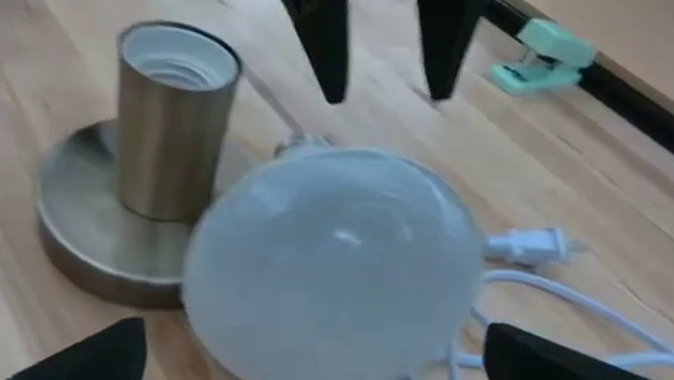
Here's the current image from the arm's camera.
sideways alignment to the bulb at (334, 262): 0.7 cm right
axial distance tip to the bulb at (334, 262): 3.6 cm
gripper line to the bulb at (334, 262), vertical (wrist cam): 0.4 cm up
